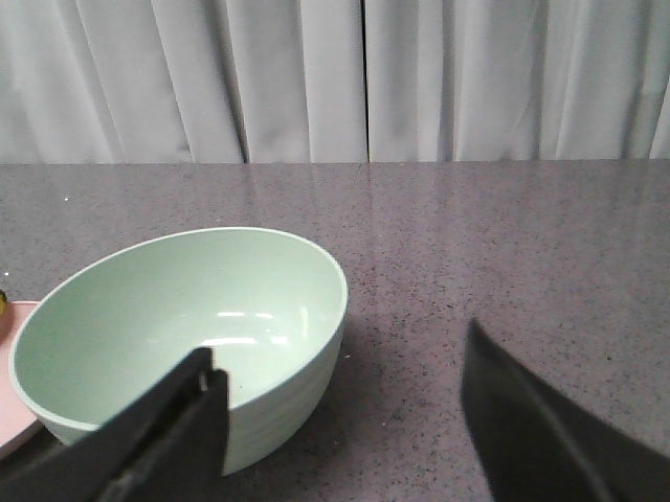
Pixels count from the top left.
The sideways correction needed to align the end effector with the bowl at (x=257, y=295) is 6.5 cm left.
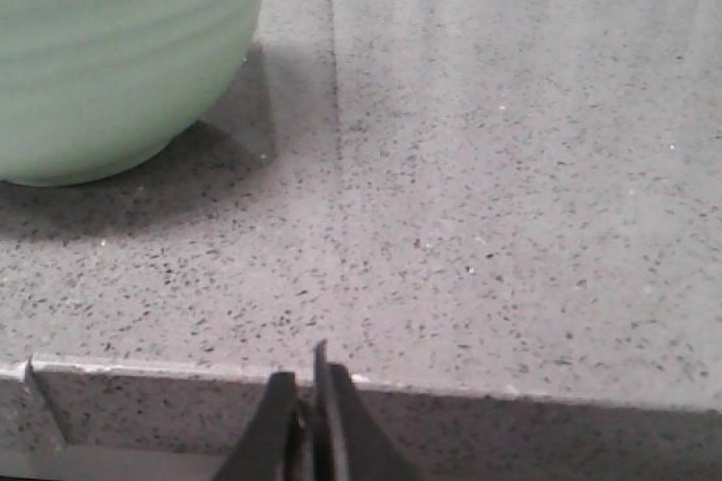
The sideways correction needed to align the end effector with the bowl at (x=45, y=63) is 7.9 cm left.
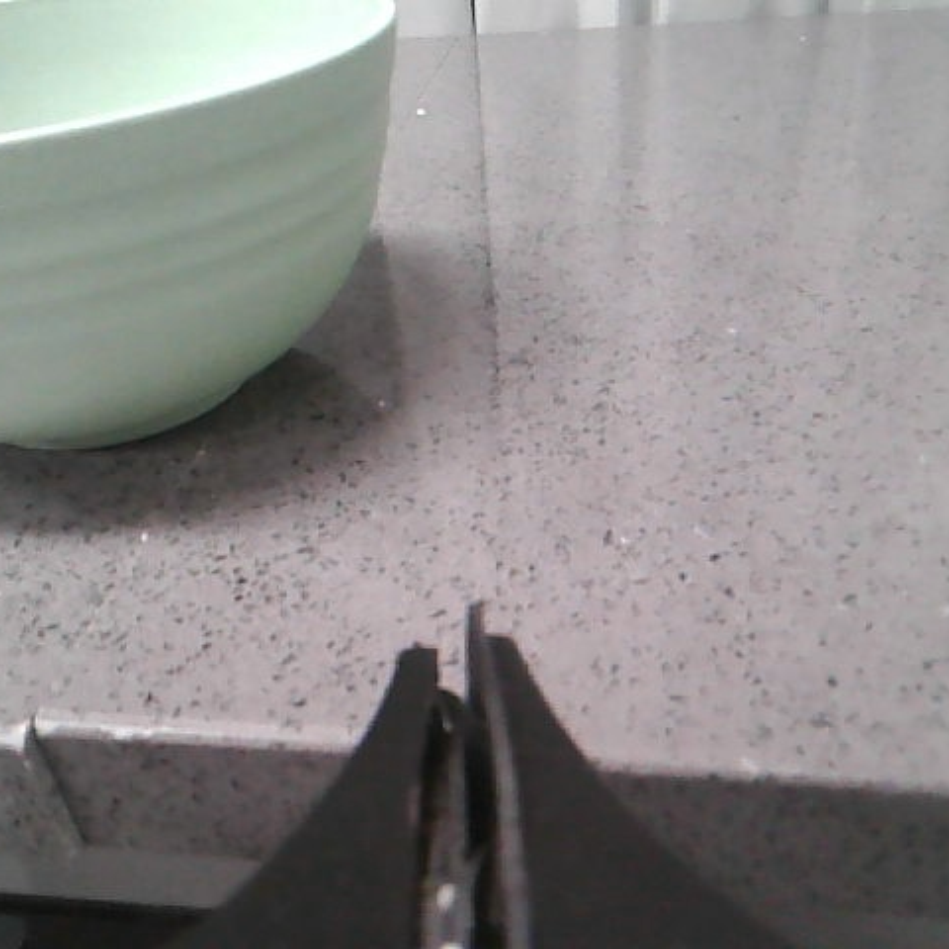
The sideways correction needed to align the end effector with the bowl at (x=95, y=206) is 7.2 cm left.
